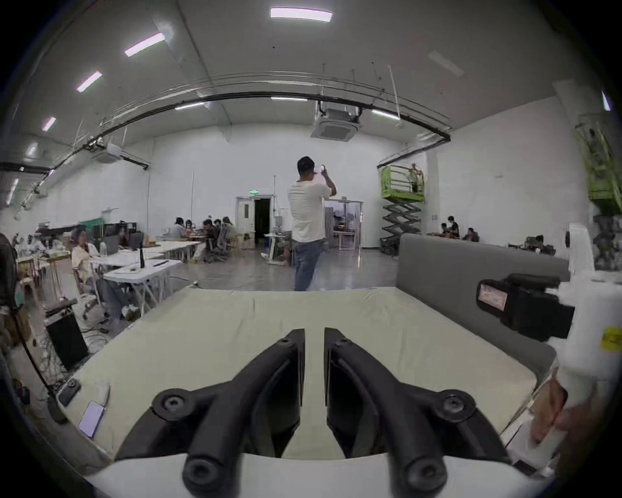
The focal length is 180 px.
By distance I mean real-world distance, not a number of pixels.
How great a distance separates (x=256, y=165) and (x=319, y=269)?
5.036 metres

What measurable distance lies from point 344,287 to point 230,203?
5.746m

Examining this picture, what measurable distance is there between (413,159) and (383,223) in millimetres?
3419

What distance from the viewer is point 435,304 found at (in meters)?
1.065

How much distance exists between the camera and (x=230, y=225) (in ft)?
17.666

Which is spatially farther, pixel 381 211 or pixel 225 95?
pixel 381 211

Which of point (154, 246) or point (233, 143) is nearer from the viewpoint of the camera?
point (154, 246)

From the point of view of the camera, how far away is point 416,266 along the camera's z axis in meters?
1.306

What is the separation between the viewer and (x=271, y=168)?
22.073ft

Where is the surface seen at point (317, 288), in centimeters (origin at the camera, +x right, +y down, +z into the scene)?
(11.2, 65.3, 301.8)

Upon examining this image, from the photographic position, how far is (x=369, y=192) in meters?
7.467

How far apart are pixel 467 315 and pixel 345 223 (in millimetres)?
7064

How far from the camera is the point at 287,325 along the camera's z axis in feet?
3.187

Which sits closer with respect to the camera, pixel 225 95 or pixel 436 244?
pixel 436 244

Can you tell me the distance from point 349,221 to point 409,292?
6530 mm

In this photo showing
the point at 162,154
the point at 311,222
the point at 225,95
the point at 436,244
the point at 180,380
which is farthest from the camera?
the point at 162,154

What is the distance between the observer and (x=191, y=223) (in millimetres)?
5590

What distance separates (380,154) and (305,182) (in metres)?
7.303

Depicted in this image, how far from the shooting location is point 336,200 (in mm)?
7277

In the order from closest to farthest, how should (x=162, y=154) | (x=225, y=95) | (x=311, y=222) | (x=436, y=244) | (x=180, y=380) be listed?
(x=180, y=380) < (x=436, y=244) < (x=311, y=222) < (x=225, y=95) < (x=162, y=154)

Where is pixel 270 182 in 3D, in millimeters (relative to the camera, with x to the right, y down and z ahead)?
(-1573, -2635, 6810)

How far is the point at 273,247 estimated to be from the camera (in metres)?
4.535

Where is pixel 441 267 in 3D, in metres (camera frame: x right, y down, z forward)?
(0.870, 0.122, 1.030)
